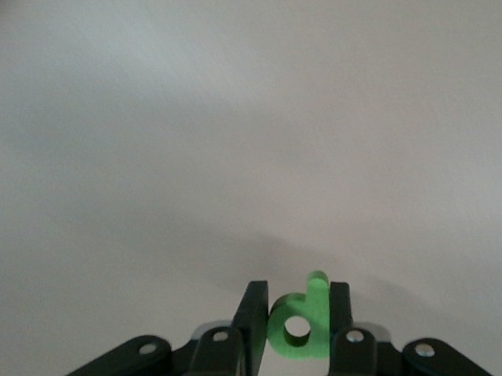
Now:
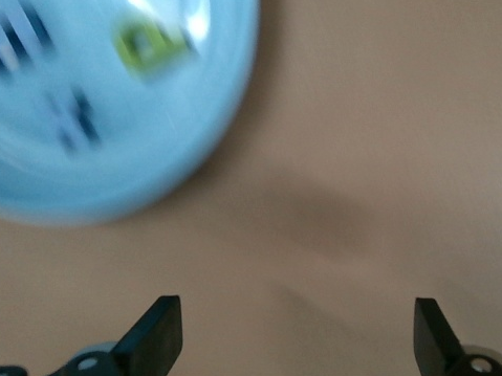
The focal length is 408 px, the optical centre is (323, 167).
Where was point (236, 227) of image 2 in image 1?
[12, 59]
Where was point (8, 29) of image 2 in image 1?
out of view
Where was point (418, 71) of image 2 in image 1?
out of view
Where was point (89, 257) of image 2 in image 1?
out of view
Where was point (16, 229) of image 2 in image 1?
out of view
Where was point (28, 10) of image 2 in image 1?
out of view
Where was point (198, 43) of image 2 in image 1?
out of view
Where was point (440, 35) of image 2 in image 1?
out of view
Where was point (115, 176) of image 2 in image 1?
out of view
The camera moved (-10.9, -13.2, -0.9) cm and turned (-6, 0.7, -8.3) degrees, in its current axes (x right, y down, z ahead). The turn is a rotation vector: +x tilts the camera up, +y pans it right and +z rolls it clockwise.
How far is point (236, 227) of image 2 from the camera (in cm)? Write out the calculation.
In image 1: (12, 59)
Lens distortion: small
With the camera's turn undone = (12, 59) rotated by (6, -0.7, 8.3) degrees = (14, -36)
Disparity in y = -36 − 227 = -263 px
Pixels from centre = -36 − 167 = -203 px
Depth = (focal length × move down − pixels from centre × move ahead) ÷ disparity = (408 × (-13.2) − (-203) × (-0.9)) ÷ (-263) = (-5385.6 − 182.7) ÷ (-263) = -5568.3 ÷ (-263) = 21.2 cm
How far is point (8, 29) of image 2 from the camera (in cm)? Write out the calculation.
In image 1: out of view, so can't triangulate
Estimated depth ≈ 19.9 cm
